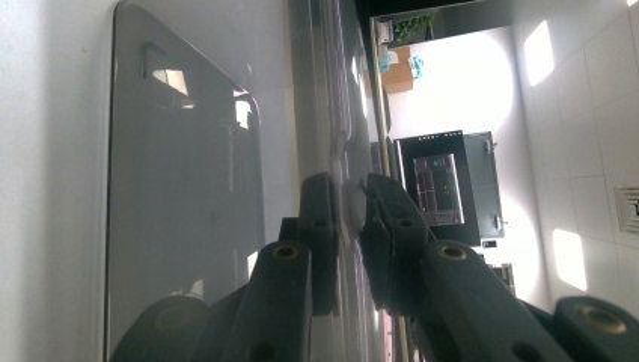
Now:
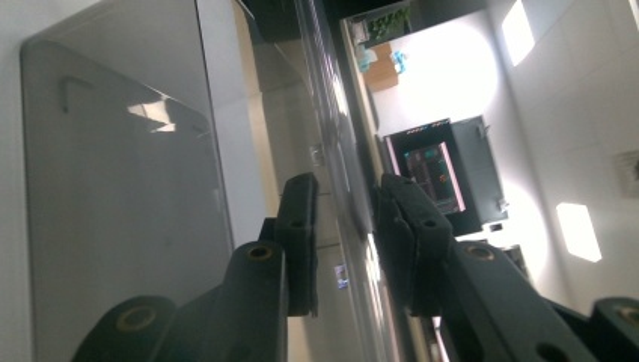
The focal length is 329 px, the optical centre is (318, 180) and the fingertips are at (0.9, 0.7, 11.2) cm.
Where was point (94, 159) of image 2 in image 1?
[162, 127]
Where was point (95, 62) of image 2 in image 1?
[170, 31]
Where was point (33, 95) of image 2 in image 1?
[122, 57]
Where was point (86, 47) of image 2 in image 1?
[167, 15]
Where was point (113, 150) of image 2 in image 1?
[178, 121]
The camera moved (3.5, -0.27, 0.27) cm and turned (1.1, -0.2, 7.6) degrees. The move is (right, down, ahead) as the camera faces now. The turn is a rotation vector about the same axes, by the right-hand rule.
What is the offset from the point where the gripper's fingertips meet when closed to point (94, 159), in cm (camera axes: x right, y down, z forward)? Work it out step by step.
Same point in image 1: (162, 127)
Lens distortion: small
Without the rotation = (162, 127) rotated by (-1.1, 0.2, -7.6) degrees = (159, 154)
Parallax in x = 159 − 94 = 65 px
Pixels from centre = 159 − 318 = -159 px
Depth = (focal length × move right − pixels from centre × move ahead) ÷ parallax = (329 × 3.5 − (-159) × 0.27) ÷ 65 = (1151.5 − (-42.93)) ÷ 65 = 1194.43 ÷ 65 = 18.4 cm
Right of the camera = (x − centre x) × depth ÷ focal length = (94 − 318) × 18.4 ÷ 329 = -12.5 cm
Down from the camera = (y − centre y) × depth ÷ focal length = (159 − 180) × 18.4 ÷ 329 = -1.2 cm
Offset = (right, down, depth) − fingertips = (-12.5, -1.2, 18.4) − (0.9, 0.7, 11.2) = (-13.4, -1.9, 7.2) cm
Would the fingertips close on that exact spot? no
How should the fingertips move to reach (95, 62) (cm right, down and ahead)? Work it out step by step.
Same point in image 1: (170, 31)
Lens distortion: small
Without the rotation = (170, 31) rotated by (-1.1, 0.2, -7.6) degrees = (155, 59)
Parallax in x = 155 − 95 = 60 px
Pixels from centre = 155 − 318 = -163 px
Depth = (focal length × move right − pixels from centre × move ahead) ÷ parallax = (329 × 3.5 − (-163) × 0.27) ÷ 60 = (1151.5 − (-44.01)) ÷ 60 = 1195.51 ÷ 60 = 19.9 cm
Right of the camera ≈ -13.7 cm
Down from the camera ≈ -7.2 cm
Offset = (right, down, depth) − fingertips = (-13.7, -7.2, 19.9) − (0.9, 0.7, 11.2) = (-14.6, -7.9, 8.7) cm
Would the fingertips close on that exact spot? no
